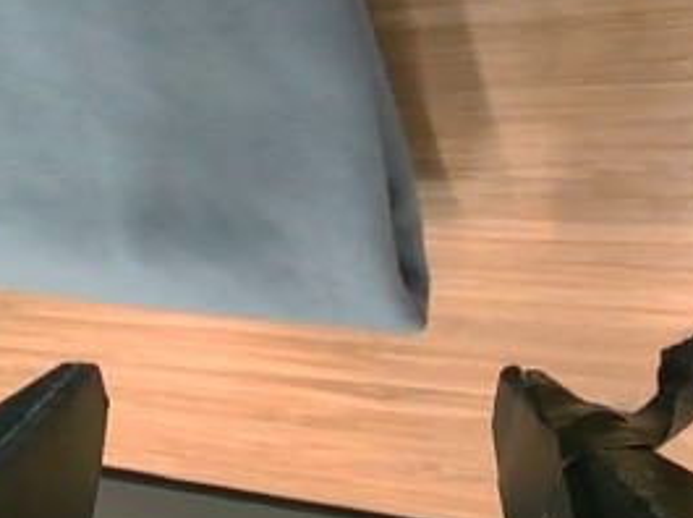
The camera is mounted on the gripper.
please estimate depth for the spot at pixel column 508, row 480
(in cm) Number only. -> 14.5
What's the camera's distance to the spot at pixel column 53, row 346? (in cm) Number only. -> 26.3
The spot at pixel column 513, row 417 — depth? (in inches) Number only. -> 5.6
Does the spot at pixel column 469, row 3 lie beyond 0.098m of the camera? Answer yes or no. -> Yes
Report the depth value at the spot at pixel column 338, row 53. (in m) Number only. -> 0.129
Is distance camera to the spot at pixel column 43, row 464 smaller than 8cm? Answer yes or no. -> No
